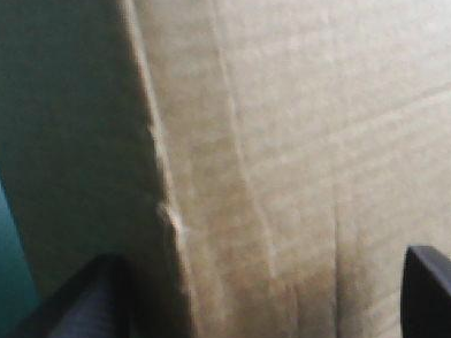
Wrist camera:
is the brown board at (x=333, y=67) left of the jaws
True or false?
false
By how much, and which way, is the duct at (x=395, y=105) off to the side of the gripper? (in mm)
duct not visible
